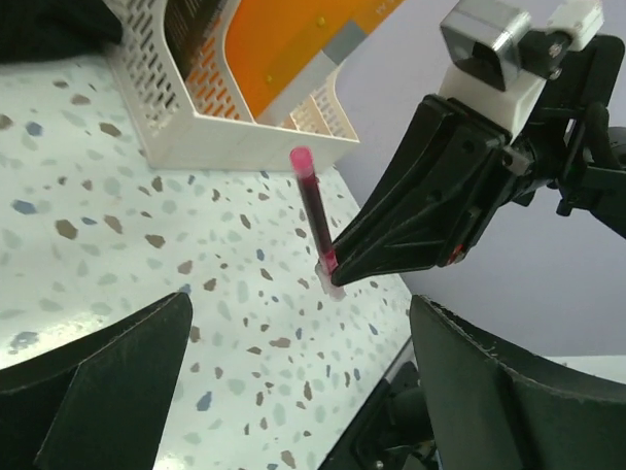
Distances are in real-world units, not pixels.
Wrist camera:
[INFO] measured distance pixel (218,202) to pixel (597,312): 60.9 cm
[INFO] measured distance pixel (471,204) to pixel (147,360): 20.7 cm
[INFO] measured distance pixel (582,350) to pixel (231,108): 66.6 cm
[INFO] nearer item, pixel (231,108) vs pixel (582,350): Pixel (231,108)
